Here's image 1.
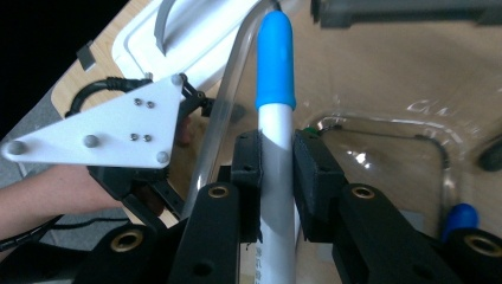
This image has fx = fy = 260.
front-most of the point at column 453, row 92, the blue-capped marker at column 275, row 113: blue-capped marker at column 275, row 113
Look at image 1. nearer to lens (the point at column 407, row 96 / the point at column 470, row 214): point at column 470, row 214
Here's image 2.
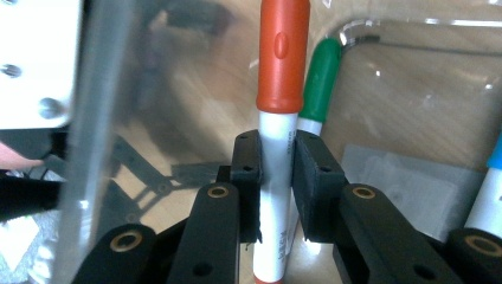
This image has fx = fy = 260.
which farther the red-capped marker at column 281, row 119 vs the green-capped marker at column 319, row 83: green-capped marker
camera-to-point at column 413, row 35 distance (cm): 14.2
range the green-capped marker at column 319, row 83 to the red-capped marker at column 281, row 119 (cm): 5.7
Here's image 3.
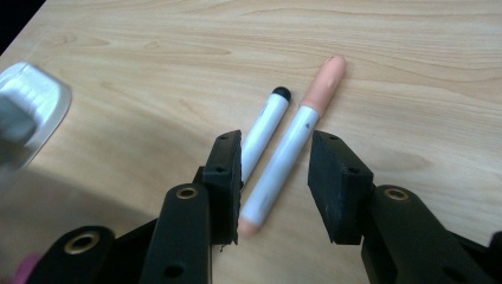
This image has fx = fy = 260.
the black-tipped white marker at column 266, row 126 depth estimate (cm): 17.5
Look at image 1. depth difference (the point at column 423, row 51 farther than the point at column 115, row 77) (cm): 6.1
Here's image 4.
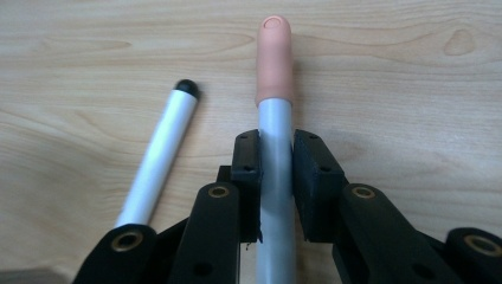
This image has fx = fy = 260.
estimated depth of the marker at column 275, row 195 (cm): 9.1
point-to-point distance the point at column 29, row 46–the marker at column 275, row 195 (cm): 27.1
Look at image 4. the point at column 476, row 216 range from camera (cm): 9.9
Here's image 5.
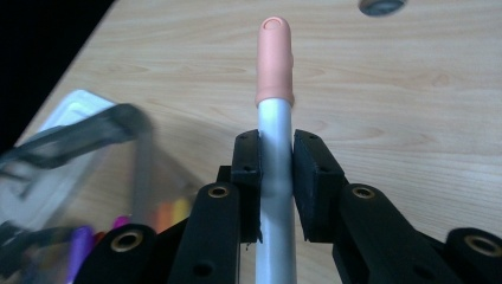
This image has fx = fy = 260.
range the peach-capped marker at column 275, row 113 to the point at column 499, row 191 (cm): 18.3
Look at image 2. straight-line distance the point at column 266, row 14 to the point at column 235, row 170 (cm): 5.5
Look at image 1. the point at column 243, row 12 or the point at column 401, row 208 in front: point at column 401, row 208
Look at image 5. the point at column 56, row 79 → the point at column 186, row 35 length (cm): 35.6
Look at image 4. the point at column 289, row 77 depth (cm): 11.2
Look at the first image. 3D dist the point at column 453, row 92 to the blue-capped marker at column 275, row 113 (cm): 19.6
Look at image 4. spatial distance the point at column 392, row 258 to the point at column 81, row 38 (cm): 25.7
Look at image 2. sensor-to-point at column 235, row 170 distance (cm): 7.6
